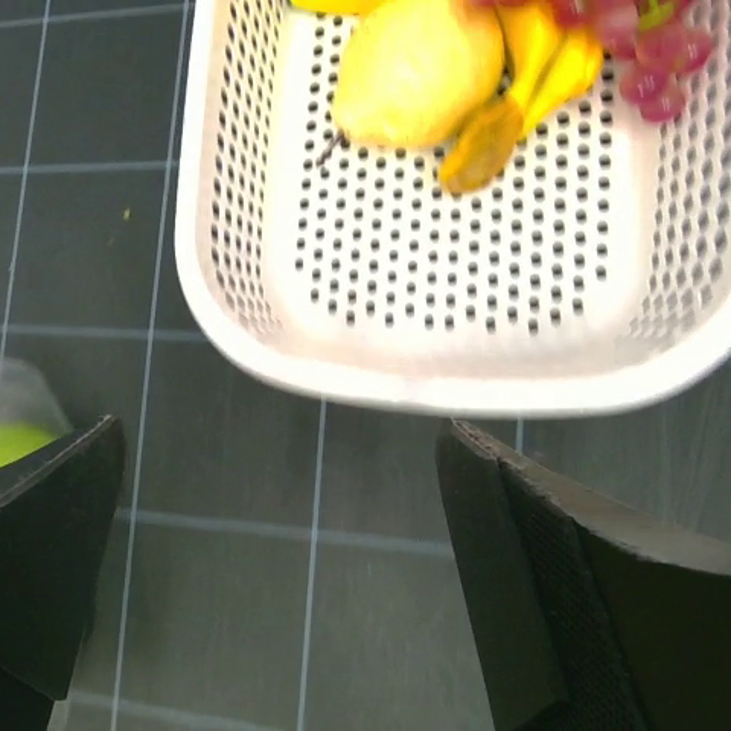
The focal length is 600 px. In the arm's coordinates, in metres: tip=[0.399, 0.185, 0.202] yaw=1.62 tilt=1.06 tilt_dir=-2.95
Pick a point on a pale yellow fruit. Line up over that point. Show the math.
Pale yellow fruit: pixel (424, 60)
Where the gripper would land: (366, 451)
Gap right in the image ≈ 0.040 m
Gap up in the image ≈ 0.175 m
Image right, in the arm's axes = (cos(yaw), sin(yaw)) = (cos(1.62), sin(1.62)) = (-0.049, 0.999)
Image up, in the arm's axes = (-sin(yaw), cos(yaw)) = (-0.999, -0.049)
Move = gap right × image right + gap up × image up = 0.040 × (-0.049, 0.999) + 0.175 × (-0.999, -0.049) = (-0.177, 0.031) m
Target = tip + move = (0.399, 0.185) + (-0.177, 0.031) = (0.222, 0.216) m
Distance to move = √((-0.177)² + 0.031²) = 0.180 m
Lined up already (within 0.02 m)? 0.180 ≥ 0.02, so no
